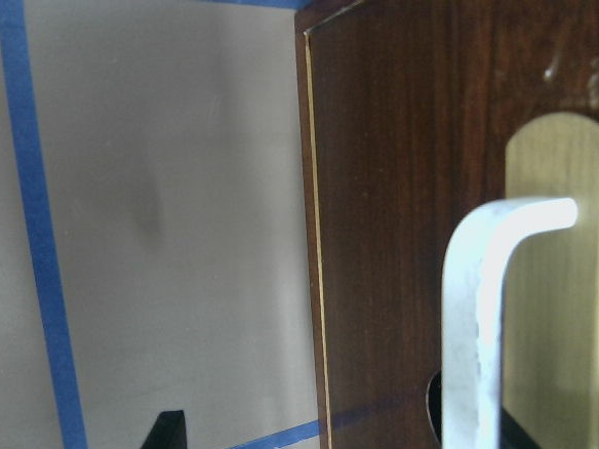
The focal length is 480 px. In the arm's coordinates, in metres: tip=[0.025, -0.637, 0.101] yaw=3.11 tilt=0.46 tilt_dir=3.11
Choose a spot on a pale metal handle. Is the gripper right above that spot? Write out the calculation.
Pale metal handle: at (488, 338)
Spot straight below the gripper: (228, 336)
Gap right in the picture ≈ 0.012 m
Gap up in the picture ≈ 0.040 m
Picture right, in the arm's axes = (cos(yaw), sin(yaw)) = (cos(3.11), sin(3.11)) = (-1.000, 0.032)
Picture up, in the arm's axes = (-sin(yaw), cos(yaw)) = (-0.032, -1.000)
Move = gap right × picture right + gap up × picture up = 0.012 × (-1.000, 0.032) + 0.040 × (-0.032, -1.000) = (-0.013, -0.040) m
Goal = tip + move = (0.025, -0.637) + (-0.013, -0.040) = (0.012, -0.677) m
Distance to move = √((-0.013)² + (-0.040)²) = 0.042 m
Lined up (within 0.02 m)? 0.042 ≥ 0.02, so no
